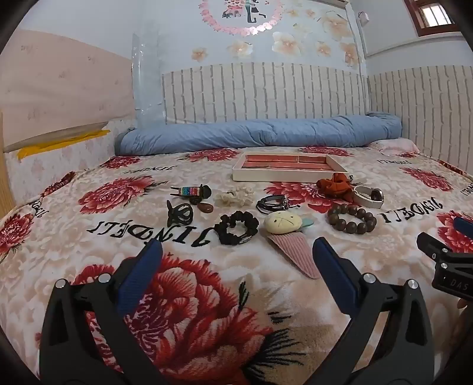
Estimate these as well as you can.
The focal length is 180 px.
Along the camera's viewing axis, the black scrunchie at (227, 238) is 25.9 cm out.
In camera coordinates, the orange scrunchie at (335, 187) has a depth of 36.4 cm.
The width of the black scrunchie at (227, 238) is 6.5 cm.
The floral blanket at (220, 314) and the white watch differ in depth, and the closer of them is the floral blanket.
